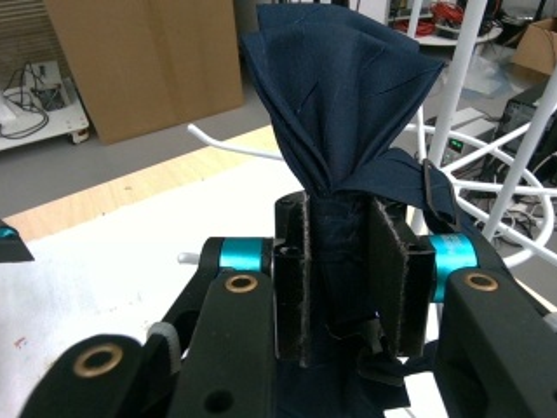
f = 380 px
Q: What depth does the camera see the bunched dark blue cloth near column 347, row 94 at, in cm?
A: ~9.5 cm
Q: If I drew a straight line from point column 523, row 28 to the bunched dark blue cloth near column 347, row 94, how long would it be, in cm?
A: ~300.7 cm
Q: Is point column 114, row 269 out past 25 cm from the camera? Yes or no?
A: yes
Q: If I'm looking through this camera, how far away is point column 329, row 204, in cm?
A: ~10.2 cm
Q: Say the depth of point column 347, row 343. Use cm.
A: ~9.6 cm
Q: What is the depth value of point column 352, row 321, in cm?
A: ~9.6 cm
